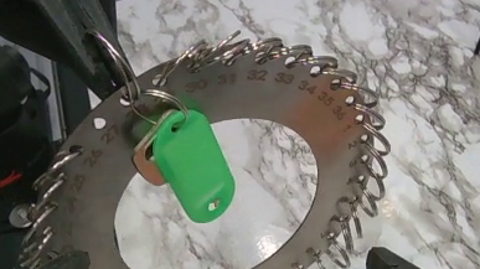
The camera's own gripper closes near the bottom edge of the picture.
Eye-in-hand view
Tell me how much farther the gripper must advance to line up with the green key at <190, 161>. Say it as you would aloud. three centimetres
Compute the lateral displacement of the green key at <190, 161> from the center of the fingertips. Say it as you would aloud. left: one centimetre
